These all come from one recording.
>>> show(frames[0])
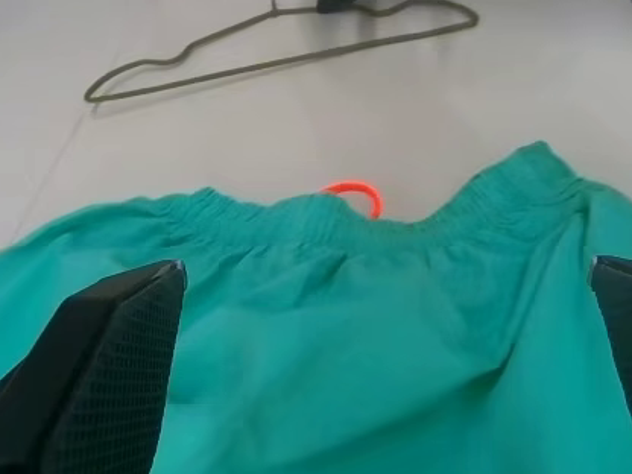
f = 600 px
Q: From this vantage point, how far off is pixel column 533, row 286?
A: 22.2 centimeters.
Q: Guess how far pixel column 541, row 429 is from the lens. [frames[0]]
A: 19.2 centimeters.
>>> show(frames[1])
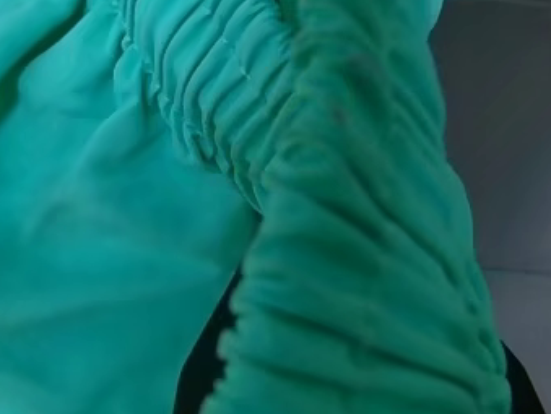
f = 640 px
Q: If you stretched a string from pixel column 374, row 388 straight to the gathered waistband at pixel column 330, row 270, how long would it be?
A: 1.3 centimeters.
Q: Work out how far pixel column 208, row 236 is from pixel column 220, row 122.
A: 2.0 centimeters.
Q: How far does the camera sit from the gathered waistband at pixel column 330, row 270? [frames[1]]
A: 6.9 centimeters.
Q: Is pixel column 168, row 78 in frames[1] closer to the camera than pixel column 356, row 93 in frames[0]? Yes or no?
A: Yes.
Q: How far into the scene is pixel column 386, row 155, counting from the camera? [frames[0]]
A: 32.7 centimeters.
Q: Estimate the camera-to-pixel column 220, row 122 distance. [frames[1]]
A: 8.9 centimeters.
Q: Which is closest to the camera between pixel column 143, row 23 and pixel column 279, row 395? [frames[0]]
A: Pixel column 279, row 395.
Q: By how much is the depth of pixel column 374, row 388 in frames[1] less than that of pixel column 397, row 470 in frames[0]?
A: 13.6 centimeters.
